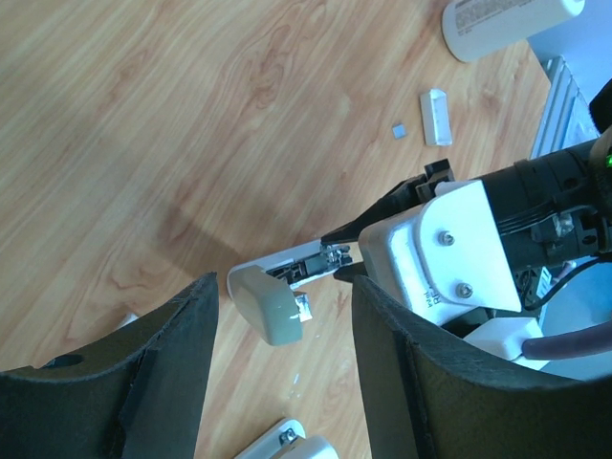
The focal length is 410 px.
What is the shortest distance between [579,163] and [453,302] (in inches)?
4.27

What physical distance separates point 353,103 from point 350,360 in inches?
9.16

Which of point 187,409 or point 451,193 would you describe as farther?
point 451,193

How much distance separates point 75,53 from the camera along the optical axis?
24.3cm

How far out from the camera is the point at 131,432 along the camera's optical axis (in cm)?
6.2

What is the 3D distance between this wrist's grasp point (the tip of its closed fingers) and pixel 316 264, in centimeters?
16.7

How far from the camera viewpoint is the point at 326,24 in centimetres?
37.3

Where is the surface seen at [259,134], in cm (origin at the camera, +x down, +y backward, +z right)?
(-7.4, -32.1, -3.6)

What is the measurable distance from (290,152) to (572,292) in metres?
0.541

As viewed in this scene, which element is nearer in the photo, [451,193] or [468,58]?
[451,193]

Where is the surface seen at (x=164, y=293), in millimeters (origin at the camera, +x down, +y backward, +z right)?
(42, -267, -93)

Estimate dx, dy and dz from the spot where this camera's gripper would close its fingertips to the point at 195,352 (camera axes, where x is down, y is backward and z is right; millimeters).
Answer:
(13, 42, -21)

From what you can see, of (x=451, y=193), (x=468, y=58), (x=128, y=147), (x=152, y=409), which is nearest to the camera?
(x=152, y=409)

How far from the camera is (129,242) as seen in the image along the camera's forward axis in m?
0.255

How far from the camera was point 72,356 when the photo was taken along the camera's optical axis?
0.075m

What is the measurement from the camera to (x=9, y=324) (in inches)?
8.40

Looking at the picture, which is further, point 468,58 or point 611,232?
point 468,58

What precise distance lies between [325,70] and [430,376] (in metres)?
0.341

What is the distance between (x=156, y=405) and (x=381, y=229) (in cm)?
10.3

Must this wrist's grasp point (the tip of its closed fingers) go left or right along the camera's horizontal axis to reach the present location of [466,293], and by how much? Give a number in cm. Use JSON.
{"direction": "right", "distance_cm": 6.5}

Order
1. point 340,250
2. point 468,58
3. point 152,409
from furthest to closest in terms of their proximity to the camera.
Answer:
point 468,58 > point 340,250 > point 152,409

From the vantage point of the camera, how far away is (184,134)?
283 mm

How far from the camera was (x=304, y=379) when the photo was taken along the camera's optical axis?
1.086ft

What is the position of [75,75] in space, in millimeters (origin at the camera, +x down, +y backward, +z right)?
(-93, -242, -139)

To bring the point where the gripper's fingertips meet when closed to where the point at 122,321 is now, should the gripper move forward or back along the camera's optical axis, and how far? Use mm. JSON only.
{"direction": "forward", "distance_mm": 98}

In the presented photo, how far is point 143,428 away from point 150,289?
207 mm

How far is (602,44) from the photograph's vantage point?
25.55 inches
